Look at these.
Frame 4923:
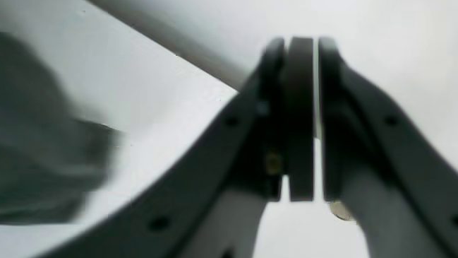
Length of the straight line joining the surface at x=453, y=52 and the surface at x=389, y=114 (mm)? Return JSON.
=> {"value_mm": 430}
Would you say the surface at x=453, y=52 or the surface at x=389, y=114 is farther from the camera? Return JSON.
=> {"value": "surface at x=453, y=52"}
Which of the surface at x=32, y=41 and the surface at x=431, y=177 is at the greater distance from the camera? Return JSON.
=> {"value": "surface at x=32, y=41"}
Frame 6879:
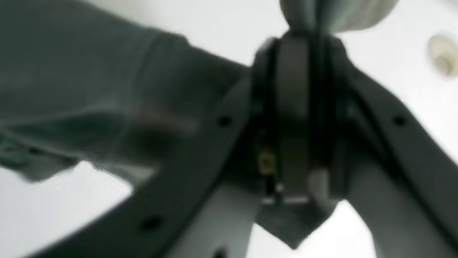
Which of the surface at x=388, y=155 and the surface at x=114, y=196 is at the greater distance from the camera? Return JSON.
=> {"value": "surface at x=114, y=196"}
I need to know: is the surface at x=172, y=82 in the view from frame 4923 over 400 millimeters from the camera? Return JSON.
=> {"value": true}
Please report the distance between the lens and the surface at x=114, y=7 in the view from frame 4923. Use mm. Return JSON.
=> {"value_mm": 714}
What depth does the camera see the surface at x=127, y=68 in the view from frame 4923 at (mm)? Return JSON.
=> {"value_mm": 664}
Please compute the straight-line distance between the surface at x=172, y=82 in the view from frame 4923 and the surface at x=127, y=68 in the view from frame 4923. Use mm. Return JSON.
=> {"value_mm": 71}
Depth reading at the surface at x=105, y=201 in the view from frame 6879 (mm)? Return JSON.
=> {"value_mm": 395}
